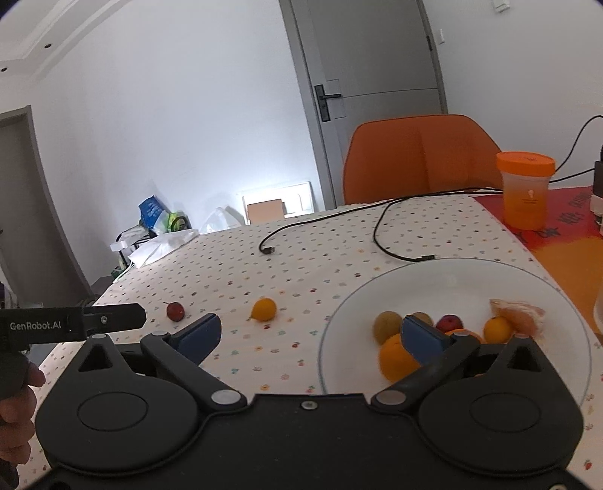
If a function returns true when its first argument is farther from the camera, does `check(the red fruit near 449,322, the orange-lidded cup)` return true?
no
To drag a selection box from the center of the small orange fruit near 264,308 to the center of the orange-lidded cup in top-origin pixel coordinates, would the y displacement be negative or positive?
negative
Counting pixel rows from the top of the image, which of the red fruit near 449,322 or the orange-lidded cup has the lower row index?
the orange-lidded cup
If the small orange fruit near 264,308 is handed over to where the red fruit near 449,322 sits, which way does it travel in the image, left or right?
right
If something struck the orange-lidded cup on its right as seen in the photo, would the orange-lidded cup move toward the middle or the edge of the frame?
the middle
If this photo were rotated 180 degrees, would the orange-lidded cup end up to the left or right of the small orange fruit near 264,308?
left
